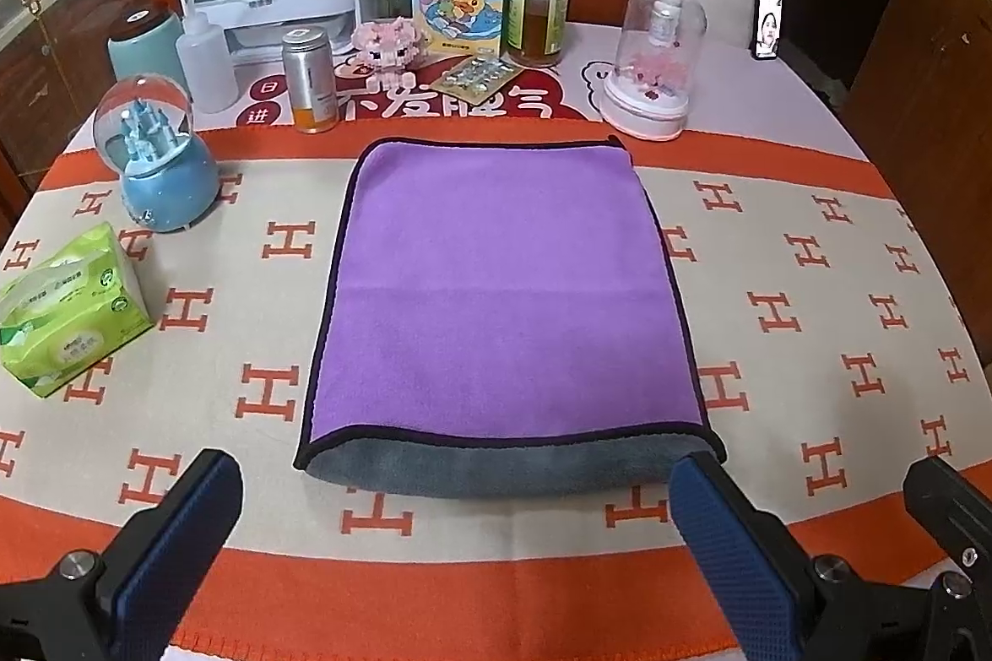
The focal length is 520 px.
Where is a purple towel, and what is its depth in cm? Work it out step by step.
Pixel: (505, 304)
Edges: (321, 317), (686, 322)
Size in the image = √((686 − 321)² + (322 − 317)²) = 365 px
Real size ≈ 29.7 cm
Distance = focal length × real size ÷ size in the image = 520 × 29.7 ÷ 365 = 42.3 cm
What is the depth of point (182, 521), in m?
0.082
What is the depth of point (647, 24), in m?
0.456
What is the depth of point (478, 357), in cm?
38.2
